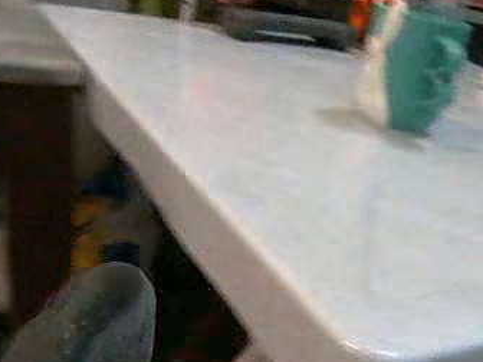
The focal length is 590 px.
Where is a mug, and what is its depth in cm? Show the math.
Position in the image: (417, 48)
Edge pixels: (396, 129), (426, 12)
Span in the image = √((426 − 396)² + (129 − 12)²) = 121 px
Physical span ≈ 9.3 cm
Distance = focal length × physical span ÷ span in the image = 590 × 9.3 ÷ 121 = 45.3 cm
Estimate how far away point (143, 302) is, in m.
0.093
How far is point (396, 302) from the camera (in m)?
0.258
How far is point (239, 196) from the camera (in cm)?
32.8
